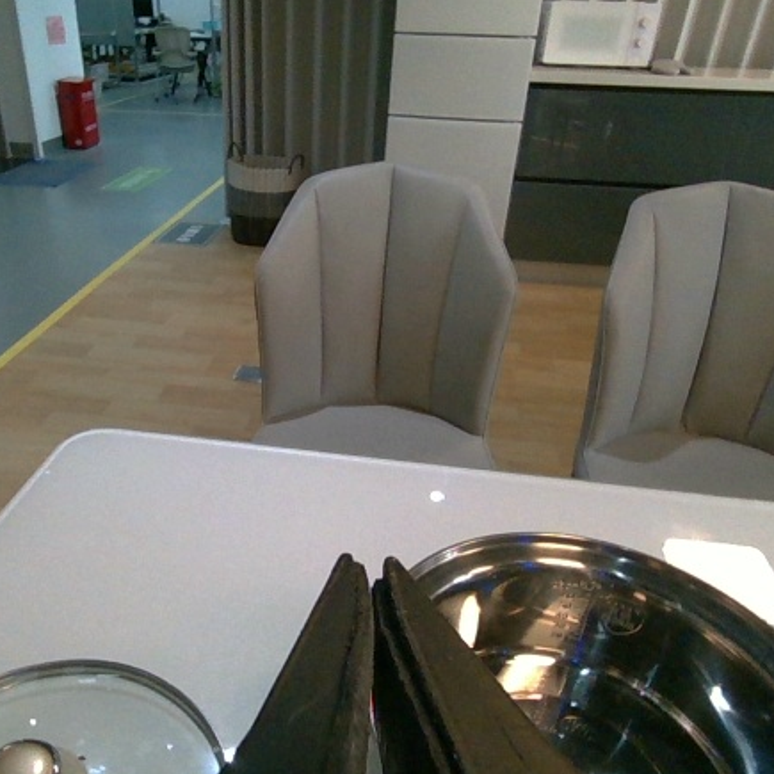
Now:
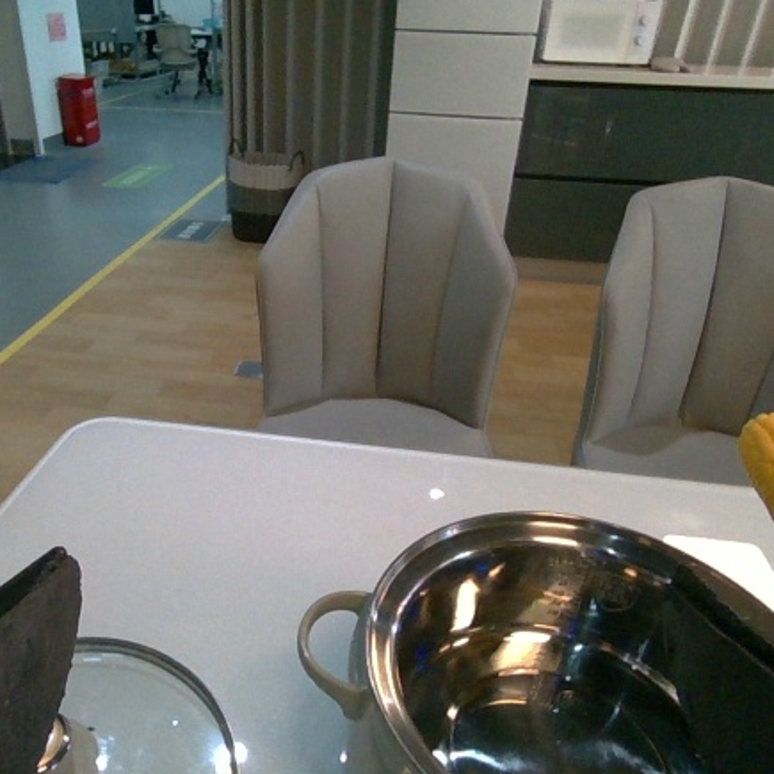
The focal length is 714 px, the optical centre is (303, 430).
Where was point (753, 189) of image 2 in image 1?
[756, 194]
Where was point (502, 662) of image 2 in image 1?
[504, 686]
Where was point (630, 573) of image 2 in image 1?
[639, 597]
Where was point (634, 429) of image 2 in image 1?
[636, 436]
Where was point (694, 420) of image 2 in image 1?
[697, 427]
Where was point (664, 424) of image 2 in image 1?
[666, 431]
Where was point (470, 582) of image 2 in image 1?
[472, 603]
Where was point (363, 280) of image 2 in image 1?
[363, 286]
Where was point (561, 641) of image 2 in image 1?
[566, 665]
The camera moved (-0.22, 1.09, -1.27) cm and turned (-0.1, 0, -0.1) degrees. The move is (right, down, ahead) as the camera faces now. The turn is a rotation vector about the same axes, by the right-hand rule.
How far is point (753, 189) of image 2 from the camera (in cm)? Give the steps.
Match in image 1: (756, 194)
Lens distortion: small
With the camera's turn undone = (756, 194) rotated by (0.1, 0, 0.1) degrees = (757, 193)
Disparity in x = 757 - 753 = 4 px, too small to triangulate
Depth by eye ~ 128.4 cm
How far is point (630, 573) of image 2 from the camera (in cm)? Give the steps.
Match in image 1: (639, 597)
Lens distortion: small
With the camera's turn undone = (639, 597) rotated by (0.1, 0, 0.1) degrees = (639, 596)
Disparity in y = 596 - 573 = 23 px
Pixels from centre = 596 - 430 = 166 px
Depth = (focal length * move down - pixels from centre * move ahead) / disparity = (714 * 1.09 - 166 * (-1.27)) / 23 = (778.26 - (-210.82)) / 23 = 989.08 / 23 = 43.0 cm
